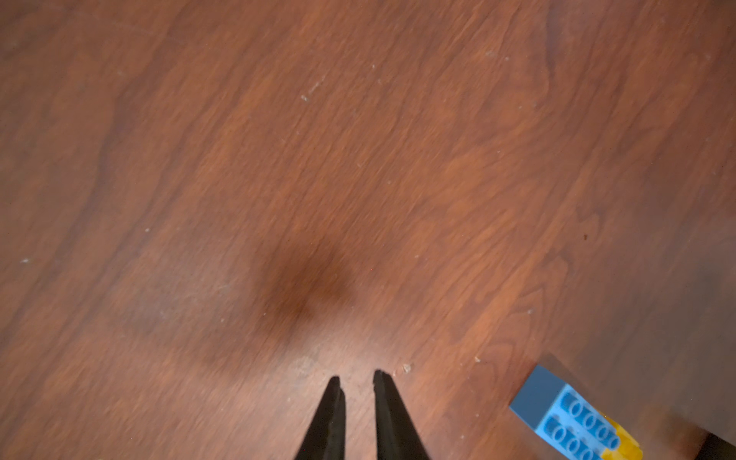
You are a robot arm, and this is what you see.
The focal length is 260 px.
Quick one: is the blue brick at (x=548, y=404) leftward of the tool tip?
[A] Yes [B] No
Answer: B
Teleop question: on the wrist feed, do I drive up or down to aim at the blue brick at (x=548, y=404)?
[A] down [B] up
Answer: A
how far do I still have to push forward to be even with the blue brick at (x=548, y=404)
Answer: 26 millimetres
